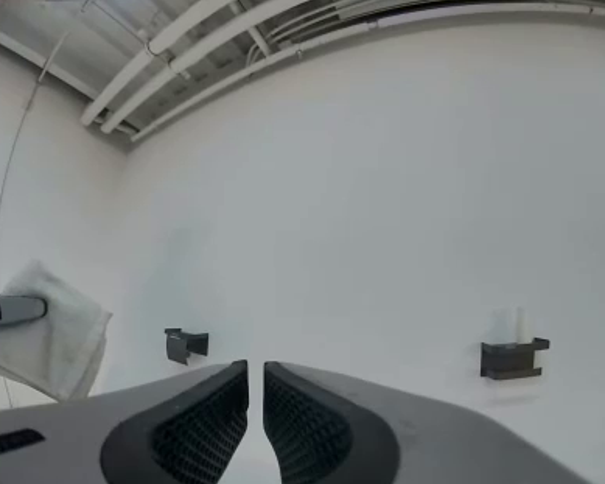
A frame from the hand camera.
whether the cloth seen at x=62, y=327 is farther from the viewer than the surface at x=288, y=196 No.
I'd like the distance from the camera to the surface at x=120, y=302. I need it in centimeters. About 125.9 centimeters.
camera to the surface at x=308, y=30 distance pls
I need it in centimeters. About 116.2 centimeters.
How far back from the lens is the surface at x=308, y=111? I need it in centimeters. About 110.7 centimeters.
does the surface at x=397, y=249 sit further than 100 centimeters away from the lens No.
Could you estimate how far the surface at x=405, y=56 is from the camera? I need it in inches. About 39.1 inches.
